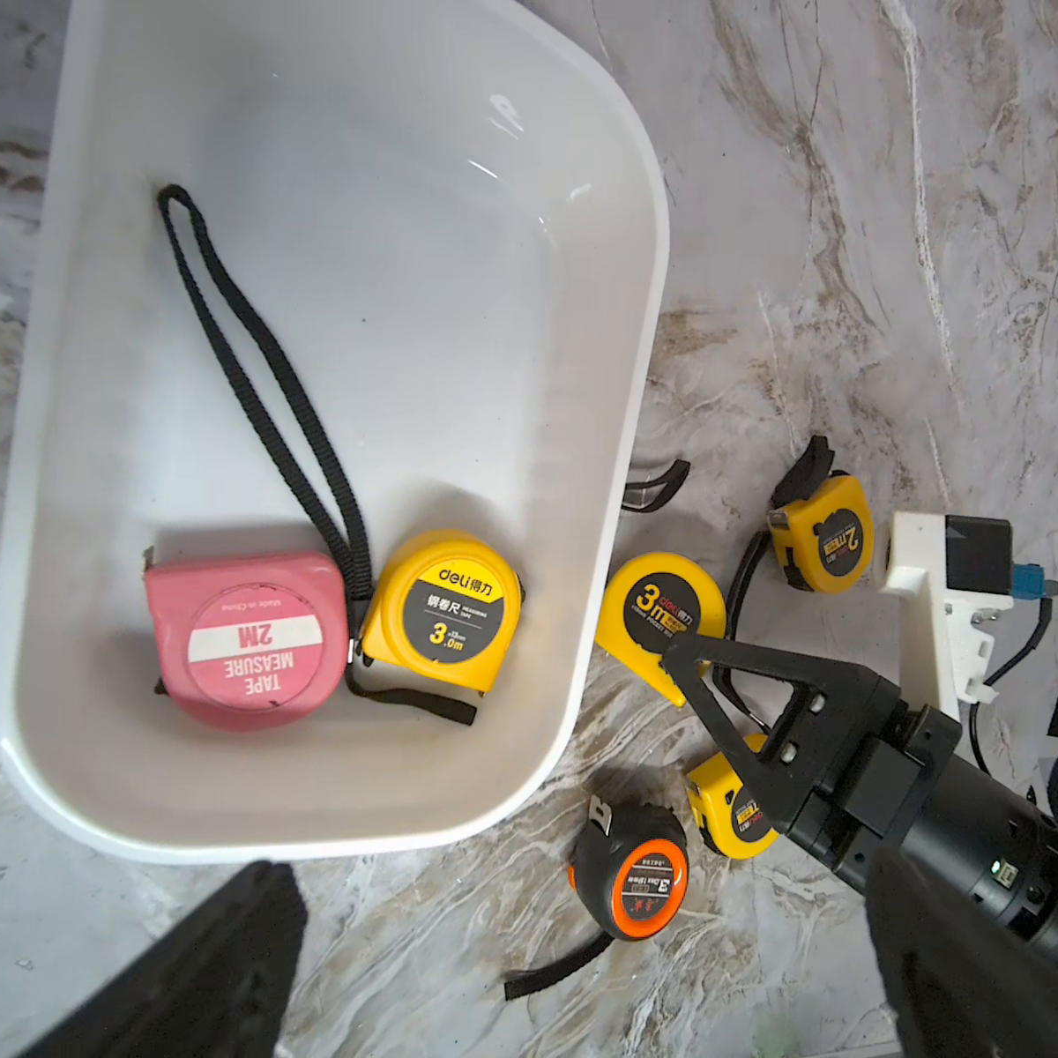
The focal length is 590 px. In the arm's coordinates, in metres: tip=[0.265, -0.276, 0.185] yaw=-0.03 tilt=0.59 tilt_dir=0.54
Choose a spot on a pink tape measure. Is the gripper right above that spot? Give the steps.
Pink tape measure: pixel (247, 633)
Where the gripper would land: (392, 637)
Offset right in the image: about -0.046 m
Offset up in the image: about 0.008 m
Image right, in the arm's axes = (cos(yaw), sin(yaw)) = (cos(-0.03), sin(-0.03)) = (1.000, -0.030)
Image up, in the arm's axes = (-sin(yaw), cos(yaw)) = (0.030, 1.000)
Move = offset right * image right + offset up * image up = -0.046 * (1.000, -0.030) + 0.008 * (0.030, 1.000) = (-0.046, 0.009) m
Target = tip + move = (0.265, -0.276) + (-0.046, 0.009) = (0.219, -0.267) m
Length of the move = sqrt((-0.046)^2 + 0.009^2) = 0.047 m
Lined up (within 0.02 m)? 0.047 >= 0.02, so no
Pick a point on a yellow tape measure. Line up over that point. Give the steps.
Yellow tape measure: pixel (440, 610)
Where the gripper would land: (392, 637)
Offset right in the image: about 0.018 m
Offset up in the image: about 0.008 m
Image right, in the arm's axes = (cos(yaw), sin(yaw)) = (cos(-0.03), sin(-0.03)) = (1.000, -0.030)
Image up, in the arm's axes = (-sin(yaw), cos(yaw)) = (0.030, 1.000)
Move = offset right * image right + offset up * image up = 0.018 * (1.000, -0.030) + 0.008 * (0.030, 1.000) = (0.018, 0.007) m
Target = tip + move = (0.265, -0.276) + (0.018, 0.007) = (0.283, -0.269) m
Length of the move = sqrt(0.018^2 + 0.007^2) = 0.019 m
Already lined up (within 0.02 m)? 0.019 < 0.02, so yes
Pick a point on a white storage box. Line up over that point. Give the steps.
White storage box: pixel (334, 824)
Where the gripper would land: (392, 637)
Offset right in the image: about -0.026 m
Offset up in the image: about -0.051 m
Image right, in the arm's axes = (cos(yaw), sin(yaw)) = (cos(-0.03), sin(-0.03)) = (1.000, -0.030)
Image up, in the arm's axes = (-sin(yaw), cos(yaw)) = (0.030, 1.000)
Move = offset right * image right + offset up * image up = -0.026 * (1.000, -0.030) + (-0.051) * (0.030, 1.000) = (-0.028, -0.050) m
Target = tip + move = (0.265, -0.276) + (-0.028, -0.050) = (0.237, -0.326) m
Length of the move = sqrt((-0.028)^2 + (-0.050)^2) = 0.057 m
Already lined up (within 0.02 m)? 0.057 >= 0.02, so no
